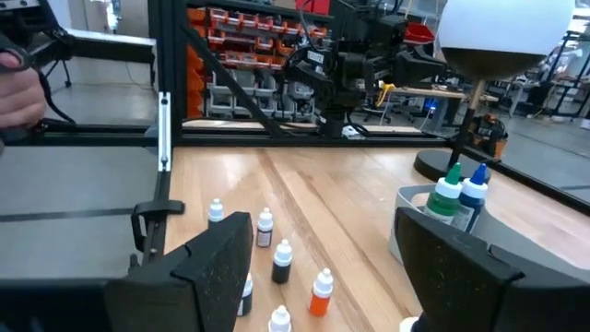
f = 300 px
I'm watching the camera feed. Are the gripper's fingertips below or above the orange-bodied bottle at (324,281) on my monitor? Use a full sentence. The gripper's fingertips appear above the orange-bodied bottle at (324,281) in the 2D image.
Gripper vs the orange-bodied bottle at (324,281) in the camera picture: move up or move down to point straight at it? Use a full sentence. The gripper, to aim squarely at the orange-bodied bottle at (324,281), must move in the image down.
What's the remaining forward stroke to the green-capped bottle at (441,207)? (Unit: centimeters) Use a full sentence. The approach-axis offset between the TCP and the green-capped bottle at (441,207) is 22.3cm.
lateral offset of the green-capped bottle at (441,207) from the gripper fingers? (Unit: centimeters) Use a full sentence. The TCP must translate sideways to align with the green-capped bottle at (441,207), by 16.2cm right.
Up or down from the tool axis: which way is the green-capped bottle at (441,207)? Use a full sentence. To aim directly at the green-capped bottle at (441,207), the end effector must shift, in its own frame, down.
